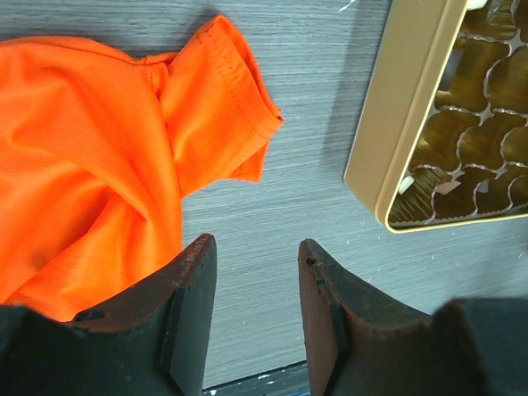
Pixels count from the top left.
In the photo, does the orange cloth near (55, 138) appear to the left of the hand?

Yes

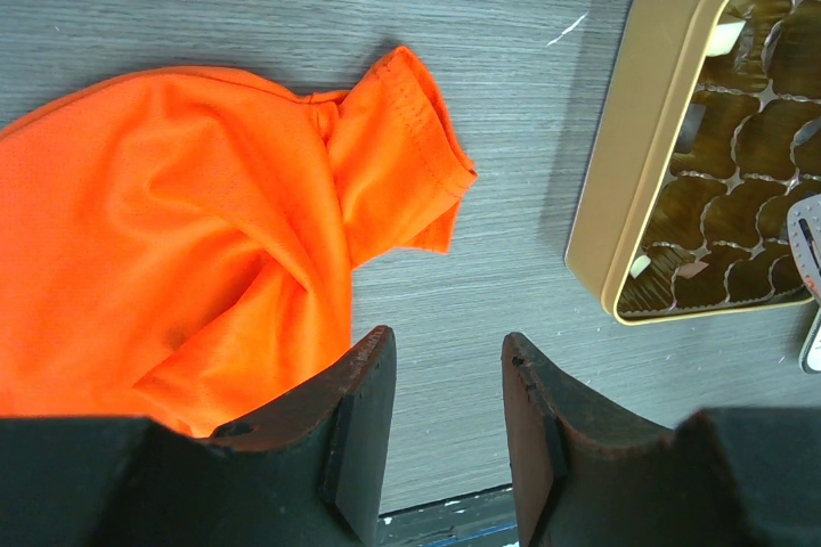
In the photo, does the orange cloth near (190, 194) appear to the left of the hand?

Yes

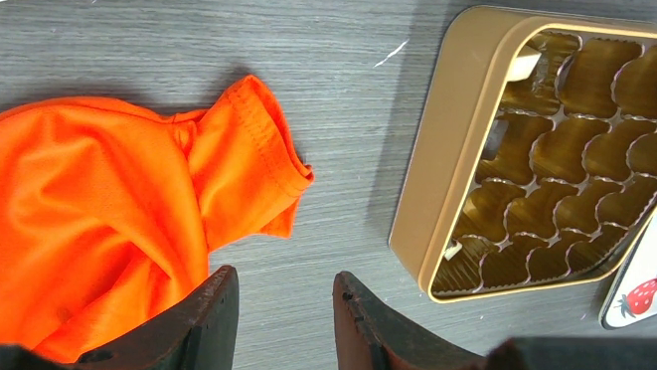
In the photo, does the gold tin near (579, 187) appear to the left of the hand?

No

